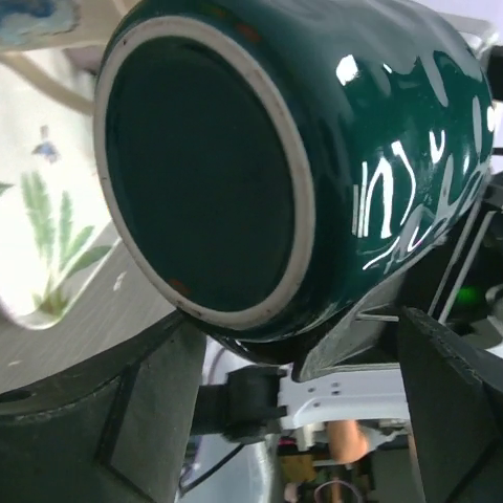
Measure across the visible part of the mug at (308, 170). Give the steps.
Actual size ~ 10.6 cm
Endpoints: (99, 170), (488, 170)
Apparent size = 488 - 99 = 389 px
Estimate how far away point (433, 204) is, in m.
0.110
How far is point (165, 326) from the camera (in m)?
0.116
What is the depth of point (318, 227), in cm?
8.4
